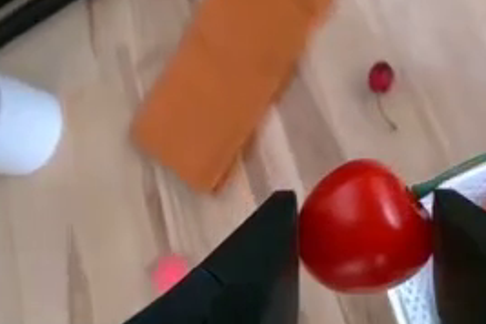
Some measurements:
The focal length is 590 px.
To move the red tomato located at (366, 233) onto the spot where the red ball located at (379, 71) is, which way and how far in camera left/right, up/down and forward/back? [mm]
41 to the right; 54 up; 363 forward
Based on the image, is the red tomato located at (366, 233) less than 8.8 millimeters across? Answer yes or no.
No
